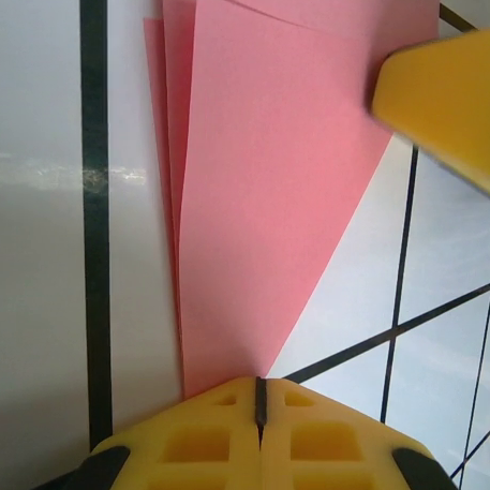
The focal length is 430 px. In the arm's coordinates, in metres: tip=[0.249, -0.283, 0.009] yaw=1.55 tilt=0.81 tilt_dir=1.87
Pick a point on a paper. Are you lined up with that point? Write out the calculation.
Paper: pixel (256, 201)
Where the gripper would land if lowered vertically: (249, 394)
Gap right in the picture ≈ 0.002 m
Gap up in the picture ≈ 0.043 m
Picture right, in the arm's axes = (cos(yaw), sin(yaw)) = (cos(1.55), sin(1.55)) = (0.021, 1.000)
Picture up, in the arm's axes = (-sin(yaw), cos(yaw)) = (-1.000, 0.021)
Move = gap right × picture right + gap up × picture up = 0.002 × (0.021, 1.000) + 0.043 × (-1.000, 0.021) = (-0.043, 0.003) m
Goal = tip + move = (0.249, -0.283) + (-0.043, 0.003) = (0.206, -0.280) m
Distance to move = √((-0.043)² + 0.003²) = 0.043 m
Lined up (within 0.02 m)? 0.043 ≥ 0.02, so no
